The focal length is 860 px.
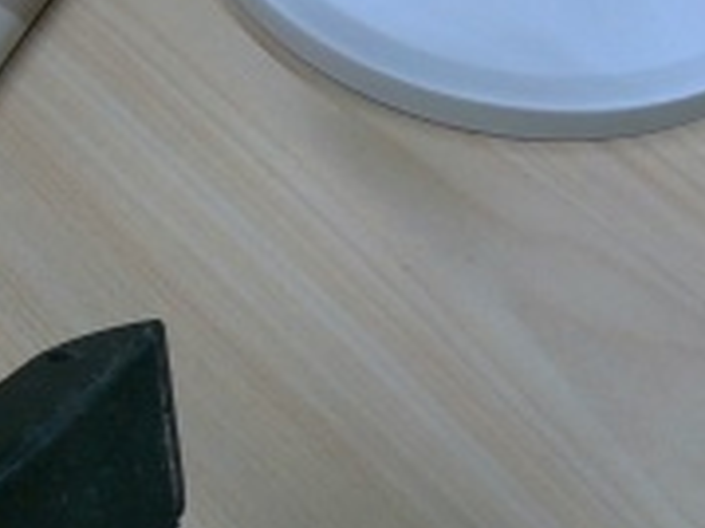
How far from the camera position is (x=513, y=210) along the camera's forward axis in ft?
0.71

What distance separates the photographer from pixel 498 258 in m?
0.21

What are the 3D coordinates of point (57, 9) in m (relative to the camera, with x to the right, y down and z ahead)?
(-0.077, -0.068, 0.249)

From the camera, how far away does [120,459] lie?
0.08m

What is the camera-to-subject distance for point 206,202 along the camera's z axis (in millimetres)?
221

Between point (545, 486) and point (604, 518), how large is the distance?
0.01 metres

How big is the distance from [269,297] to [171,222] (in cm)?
3.2

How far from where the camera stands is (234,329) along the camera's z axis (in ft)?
0.68

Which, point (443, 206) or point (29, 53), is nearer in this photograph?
point (443, 206)

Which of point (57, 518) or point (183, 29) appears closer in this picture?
point (57, 518)

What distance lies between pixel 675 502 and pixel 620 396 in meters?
0.03

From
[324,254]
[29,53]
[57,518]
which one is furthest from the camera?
[29,53]

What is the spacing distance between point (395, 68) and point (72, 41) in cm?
8.7

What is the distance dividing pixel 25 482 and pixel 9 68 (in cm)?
19.7

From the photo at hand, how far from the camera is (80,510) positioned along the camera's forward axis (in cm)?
7.4

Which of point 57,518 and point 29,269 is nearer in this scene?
point 57,518

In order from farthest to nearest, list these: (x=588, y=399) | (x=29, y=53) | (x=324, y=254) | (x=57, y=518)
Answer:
1. (x=29, y=53)
2. (x=324, y=254)
3. (x=588, y=399)
4. (x=57, y=518)

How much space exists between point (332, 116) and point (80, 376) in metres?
0.16

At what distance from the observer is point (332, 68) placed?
231mm

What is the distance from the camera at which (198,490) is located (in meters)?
0.19

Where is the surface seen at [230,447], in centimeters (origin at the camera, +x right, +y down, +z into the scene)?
(-2.6, 4.0, 19.4)

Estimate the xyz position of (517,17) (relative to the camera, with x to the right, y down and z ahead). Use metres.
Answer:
(0.045, -0.067, 0.230)

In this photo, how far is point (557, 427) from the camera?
19.1 cm
